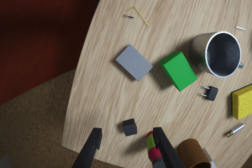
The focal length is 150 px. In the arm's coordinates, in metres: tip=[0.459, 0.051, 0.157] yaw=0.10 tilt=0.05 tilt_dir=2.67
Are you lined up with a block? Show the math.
Block: pixel (134, 62)
Spot straight below the gripper: (130, 92)
Gap right in the picture ~ 0.009 m
Gap up in the picture ~ 0.070 m
Picture right, in the arm's axes = (cos(yaw), sin(yaw)) = (cos(0.10), sin(0.10)) = (0.995, 0.100)
Picture up, in the arm's axes = (-sin(yaw), cos(yaw)) = (-0.100, 0.995)
Move = gap right * picture right + gap up * picture up = 0.009 * (0.995, 0.100) + 0.070 * (-0.100, 0.995) = (0.002, 0.071) m
New position = tip + move = (0.459, 0.051) + (0.002, 0.071) = (0.461, 0.122) m
Distance to move = sqrt(0.002**2 + 0.071**2) = 0.071 m
Lined up (within 0.02 m)? 0.071 >= 0.02, so no
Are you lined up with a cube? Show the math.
Cube: pixel (129, 127)
Spot straight below the gripper: (130, 92)
Gap right in the picture ~ 0.001 m
Gap up in the picture ~ -0.074 m
Picture right, in the arm's axes = (cos(yaw), sin(yaw)) = (cos(0.10), sin(0.10)) = (0.995, 0.100)
Picture up, in the arm's axes = (-sin(yaw), cos(yaw)) = (-0.100, 0.995)
Move = gap right * picture right + gap up * picture up = 0.001 * (0.995, 0.100) + (-0.074) * (-0.100, 0.995) = (0.008, -0.074) m
New position = tip + move = (0.459, 0.051) + (0.008, -0.074) = (0.467, -0.023) m
Distance to move = sqrt(0.008**2 + (-0.074)**2) = 0.074 m
Lined up (within 0.02 m)? 0.074 >= 0.02, so no
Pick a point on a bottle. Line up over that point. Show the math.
Bottle: pixel (154, 152)
Spot straight below the gripper: (130, 92)
Gap right in the picture ~ 0.053 m
Gap up in the picture ~ -0.107 m
Picture right, in the arm's axes = (cos(yaw), sin(yaw)) = (cos(0.10), sin(0.10)) = (0.995, 0.100)
Picture up, in the arm's axes = (-sin(yaw), cos(yaw)) = (-0.100, 0.995)
Move = gap right * picture right + gap up * picture up = 0.053 * (0.995, 0.100) + (-0.107) * (-0.100, 0.995) = (0.063, -0.101) m
New position = tip + move = (0.459, 0.051) + (0.063, -0.101) = (0.522, -0.050) m
Distance to move = sqrt(0.063**2 + (-0.101)**2) = 0.119 m
Already lined up (within 0.02 m)? 0.119 >= 0.02, so no
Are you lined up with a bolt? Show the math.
Bolt: pixel (128, 16)
Spot straight below the gripper: (130, 92)
Gap right in the picture ~ -0.003 m
Gap up in the picture ~ 0.167 m
Picture right, in the arm's axes = (cos(yaw), sin(yaw)) = (cos(0.10), sin(0.10)) = (0.995, 0.100)
Picture up, in the arm's axes = (-sin(yaw), cos(yaw)) = (-0.100, 0.995)
Move = gap right * picture right + gap up * picture up = -0.003 * (0.995, 0.100) + 0.167 * (-0.100, 0.995) = (-0.020, 0.166) m
New position = tip + move = (0.459, 0.051) + (-0.020, 0.166) = (0.439, 0.217) m
Distance to move = sqrt((-0.020)**2 + 0.166**2) = 0.167 m
Lined up (within 0.02 m)? 0.167 >= 0.02, so no
